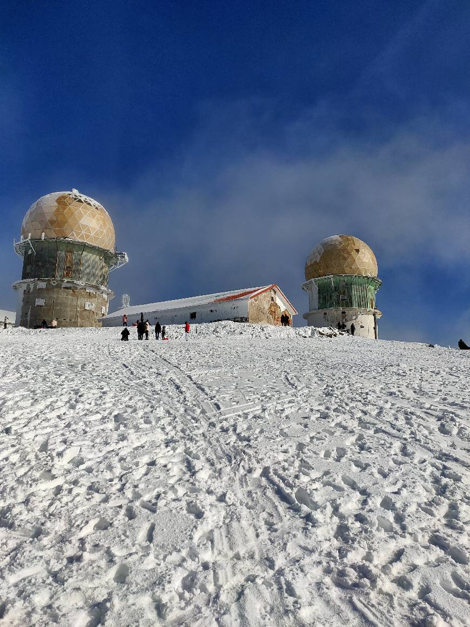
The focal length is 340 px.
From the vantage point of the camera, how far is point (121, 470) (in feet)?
13.0

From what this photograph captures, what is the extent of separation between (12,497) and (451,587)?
3942mm

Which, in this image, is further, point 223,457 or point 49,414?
point 49,414

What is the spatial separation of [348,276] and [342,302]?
300cm

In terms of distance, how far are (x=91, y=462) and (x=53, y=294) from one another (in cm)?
3202

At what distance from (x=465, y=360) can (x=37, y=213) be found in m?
36.3

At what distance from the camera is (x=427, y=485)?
147 inches

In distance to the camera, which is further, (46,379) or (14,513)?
(46,379)

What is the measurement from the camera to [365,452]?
450cm

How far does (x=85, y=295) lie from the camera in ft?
109

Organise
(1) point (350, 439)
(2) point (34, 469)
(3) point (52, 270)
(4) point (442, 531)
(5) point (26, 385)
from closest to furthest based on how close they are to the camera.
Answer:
(4) point (442, 531), (2) point (34, 469), (1) point (350, 439), (5) point (26, 385), (3) point (52, 270)

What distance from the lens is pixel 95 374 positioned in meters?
8.81

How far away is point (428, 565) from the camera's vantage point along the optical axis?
8.83ft

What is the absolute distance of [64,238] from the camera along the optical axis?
32.1 metres

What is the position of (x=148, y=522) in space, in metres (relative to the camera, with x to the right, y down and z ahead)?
(-0.78, 1.91, 3.08)

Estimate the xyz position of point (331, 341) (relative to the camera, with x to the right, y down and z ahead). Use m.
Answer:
(6.11, 1.75, 21.27)

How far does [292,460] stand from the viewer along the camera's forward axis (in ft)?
13.8

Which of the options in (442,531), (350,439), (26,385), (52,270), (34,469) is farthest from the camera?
(52,270)

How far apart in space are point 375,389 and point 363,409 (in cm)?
171

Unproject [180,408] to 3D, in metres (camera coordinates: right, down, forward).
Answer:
(-0.99, 1.73, 6.16)

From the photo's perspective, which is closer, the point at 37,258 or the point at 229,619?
the point at 229,619

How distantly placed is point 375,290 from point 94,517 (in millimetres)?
40658

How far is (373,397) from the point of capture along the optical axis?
7125 millimetres
